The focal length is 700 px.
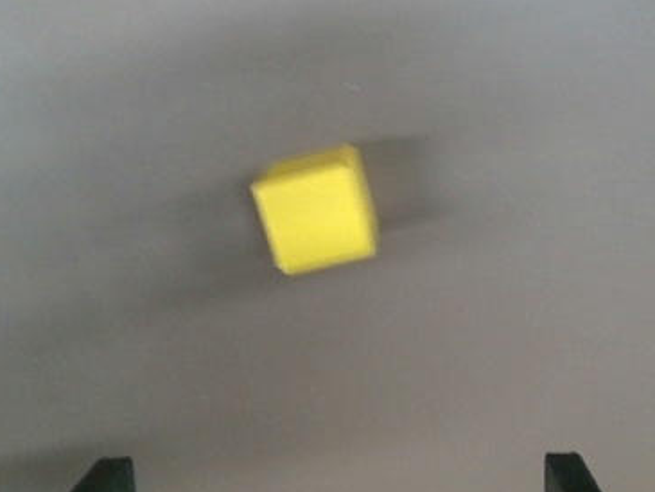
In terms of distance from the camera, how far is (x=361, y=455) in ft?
1.515

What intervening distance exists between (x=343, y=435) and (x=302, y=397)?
38 millimetres

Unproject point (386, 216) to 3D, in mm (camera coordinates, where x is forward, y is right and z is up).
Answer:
(400, 35, 17)

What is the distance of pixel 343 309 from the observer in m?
0.424

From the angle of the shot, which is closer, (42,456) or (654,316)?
(654,316)

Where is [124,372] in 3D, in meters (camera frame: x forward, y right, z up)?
(0.456, -0.128, -0.080)

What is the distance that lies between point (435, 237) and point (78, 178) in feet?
0.685

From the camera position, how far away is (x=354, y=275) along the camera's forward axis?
0.415 metres

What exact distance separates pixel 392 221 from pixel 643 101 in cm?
15.3

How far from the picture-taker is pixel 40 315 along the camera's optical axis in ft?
1.467

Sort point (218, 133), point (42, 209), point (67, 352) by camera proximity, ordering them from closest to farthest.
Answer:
point (218, 133) → point (42, 209) → point (67, 352)

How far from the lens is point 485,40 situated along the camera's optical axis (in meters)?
0.357

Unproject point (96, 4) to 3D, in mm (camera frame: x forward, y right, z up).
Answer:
(373, -122, 128)

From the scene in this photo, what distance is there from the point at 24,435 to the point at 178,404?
110mm

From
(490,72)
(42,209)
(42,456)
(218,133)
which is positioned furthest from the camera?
(42,456)

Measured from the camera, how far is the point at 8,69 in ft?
1.284

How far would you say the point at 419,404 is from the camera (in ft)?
1.455

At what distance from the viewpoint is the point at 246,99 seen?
1.258 feet

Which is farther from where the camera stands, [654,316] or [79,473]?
[79,473]

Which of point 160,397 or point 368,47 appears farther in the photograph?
point 160,397

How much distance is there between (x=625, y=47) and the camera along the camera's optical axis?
350 mm

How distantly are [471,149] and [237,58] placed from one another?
13.7 centimetres
